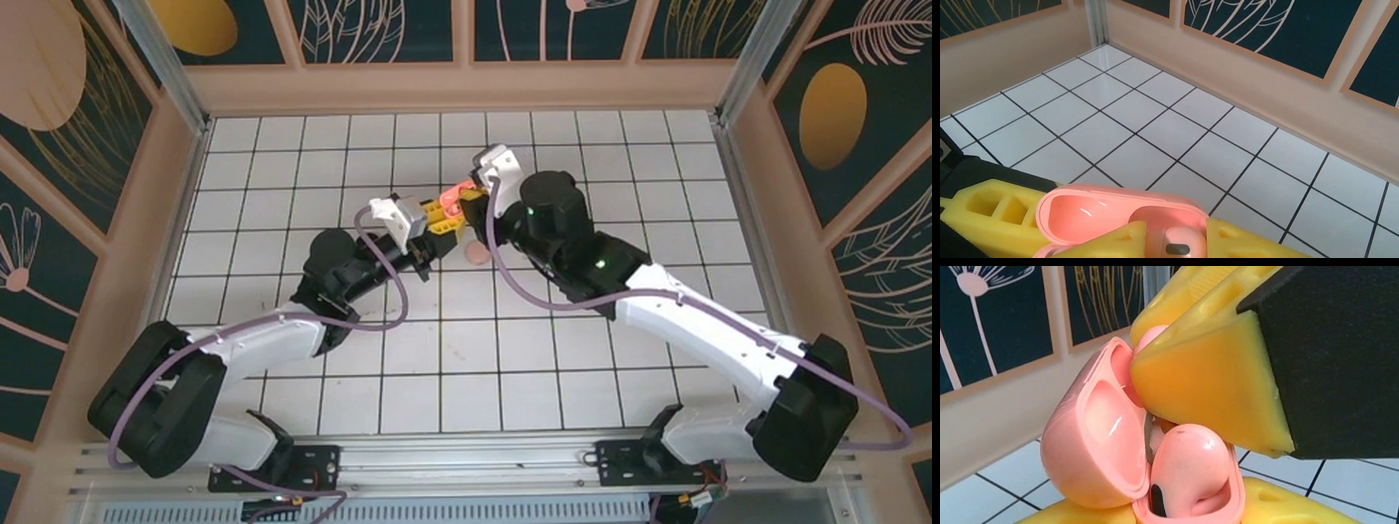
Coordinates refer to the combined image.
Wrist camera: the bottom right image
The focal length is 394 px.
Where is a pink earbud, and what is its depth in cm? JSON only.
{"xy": [1192, 470], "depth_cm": 7.1}
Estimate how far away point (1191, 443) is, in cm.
7.2
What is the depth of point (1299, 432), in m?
0.078
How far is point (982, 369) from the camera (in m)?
0.555
